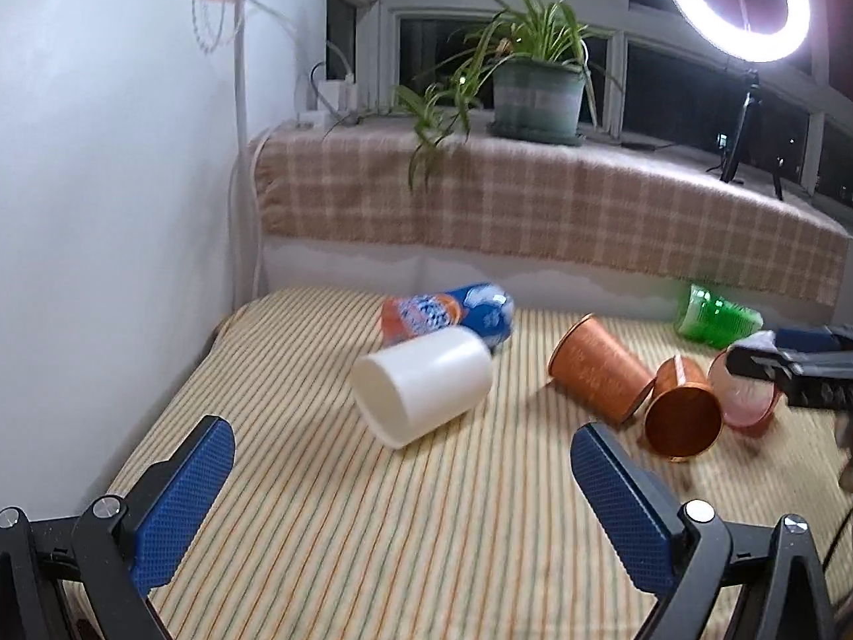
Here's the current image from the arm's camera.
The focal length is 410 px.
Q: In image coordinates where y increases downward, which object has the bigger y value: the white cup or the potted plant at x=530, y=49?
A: the white cup
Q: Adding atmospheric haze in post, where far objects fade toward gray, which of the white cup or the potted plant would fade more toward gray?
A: the potted plant
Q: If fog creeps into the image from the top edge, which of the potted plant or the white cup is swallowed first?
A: the potted plant
